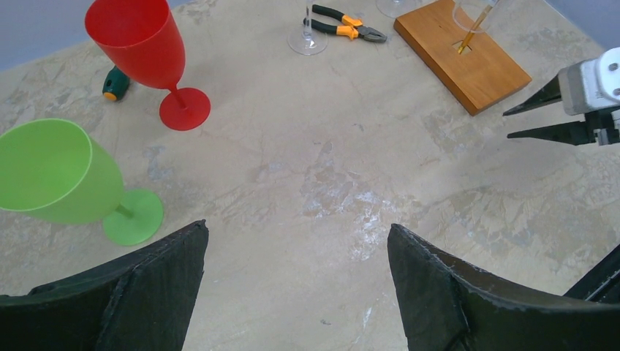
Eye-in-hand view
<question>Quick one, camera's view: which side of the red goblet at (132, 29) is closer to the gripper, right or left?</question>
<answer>Right</answer>
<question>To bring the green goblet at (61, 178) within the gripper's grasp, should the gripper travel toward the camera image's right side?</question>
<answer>No</answer>
